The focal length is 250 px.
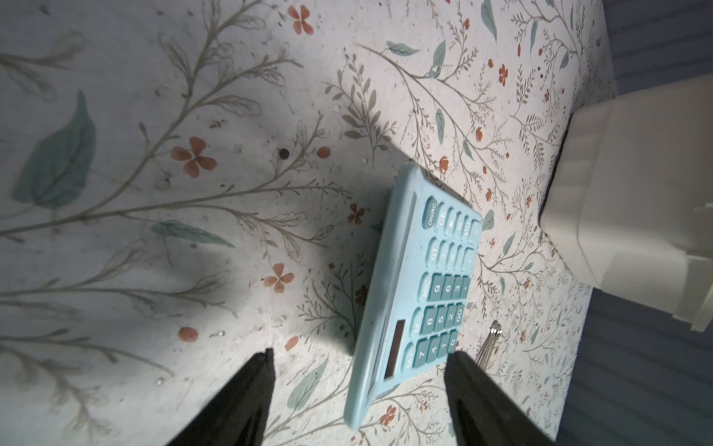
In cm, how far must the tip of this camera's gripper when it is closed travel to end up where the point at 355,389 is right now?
2.4

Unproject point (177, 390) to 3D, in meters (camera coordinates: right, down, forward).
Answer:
(-0.075, 0.067, 0.106)

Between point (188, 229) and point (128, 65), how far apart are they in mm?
56

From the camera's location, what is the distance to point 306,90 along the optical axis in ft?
0.396

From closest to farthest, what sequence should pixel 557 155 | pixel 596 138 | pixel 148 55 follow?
pixel 148 55 < pixel 596 138 < pixel 557 155

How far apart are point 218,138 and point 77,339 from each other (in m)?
0.082

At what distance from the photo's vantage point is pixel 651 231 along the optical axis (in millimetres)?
232

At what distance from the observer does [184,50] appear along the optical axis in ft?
0.302

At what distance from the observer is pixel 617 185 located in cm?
26.4

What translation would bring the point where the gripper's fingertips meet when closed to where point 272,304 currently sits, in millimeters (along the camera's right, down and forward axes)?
(-42, -12, 30)

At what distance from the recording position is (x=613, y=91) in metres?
0.446

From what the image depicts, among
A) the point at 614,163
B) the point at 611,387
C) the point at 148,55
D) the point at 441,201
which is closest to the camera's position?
the point at 148,55

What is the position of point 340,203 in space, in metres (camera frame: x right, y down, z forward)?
(-0.009, -0.010, 0.141)

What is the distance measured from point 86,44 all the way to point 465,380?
0.494ft

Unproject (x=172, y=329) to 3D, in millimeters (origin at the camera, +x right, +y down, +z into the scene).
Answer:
(-75, 41, 101)

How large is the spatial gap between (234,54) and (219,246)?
0.075 metres

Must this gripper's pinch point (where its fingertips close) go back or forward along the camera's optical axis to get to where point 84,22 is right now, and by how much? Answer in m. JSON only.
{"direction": "back", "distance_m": 0.018}

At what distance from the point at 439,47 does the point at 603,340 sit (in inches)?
30.74

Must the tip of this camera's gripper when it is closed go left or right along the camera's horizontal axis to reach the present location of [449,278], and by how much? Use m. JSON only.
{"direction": "right", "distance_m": 0.066}

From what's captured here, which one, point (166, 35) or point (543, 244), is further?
point (543, 244)

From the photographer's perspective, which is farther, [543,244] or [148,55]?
[543,244]

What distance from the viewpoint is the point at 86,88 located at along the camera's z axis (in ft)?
0.260

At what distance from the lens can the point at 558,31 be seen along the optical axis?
27.8 cm

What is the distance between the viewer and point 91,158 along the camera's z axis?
0.268 feet

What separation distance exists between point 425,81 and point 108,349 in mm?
204

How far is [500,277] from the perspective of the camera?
0.276 metres

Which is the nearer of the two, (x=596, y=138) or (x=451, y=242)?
(x=451, y=242)
